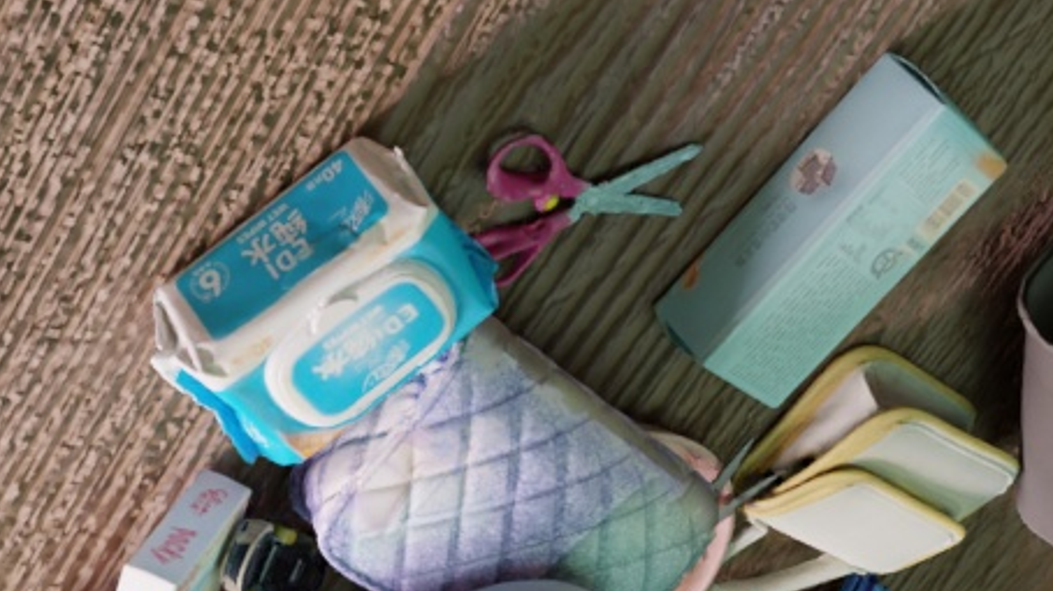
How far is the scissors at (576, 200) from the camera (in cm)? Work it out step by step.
Edge pixels: (473, 238), (700, 145)
Real span parallel to the image plane ≈ 11.2 cm
Span in pixels = √((700 − 473)² + (238 − 145)²) = 245 px
Focal length ≈ 2130 px
Depth = focal length × real span / span in pixels = 2130 × 11.2 / 245 = 97.4 cm
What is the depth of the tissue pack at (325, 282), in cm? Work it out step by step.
Edge pixels: (194, 400), (441, 210)
Real span parallel to the image plane ≈ 13.2 cm
Span in pixels = √((441 − 194)² + (400 − 210)²) = 312 px
Depth = focal length × real span / span in pixels = 2130 × 13.2 / 312 = 90.1 cm
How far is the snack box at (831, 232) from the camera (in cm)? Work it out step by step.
Edge pixels: (952, 102), (700, 367)
Real span parallel to the image plane ≈ 18.0 cm
Span in pixels = √((952 − 700)² + (367 − 102)²) = 366 px
Depth = focal length × real span / span in pixels = 2130 × 18.0 / 366 = 104.8 cm
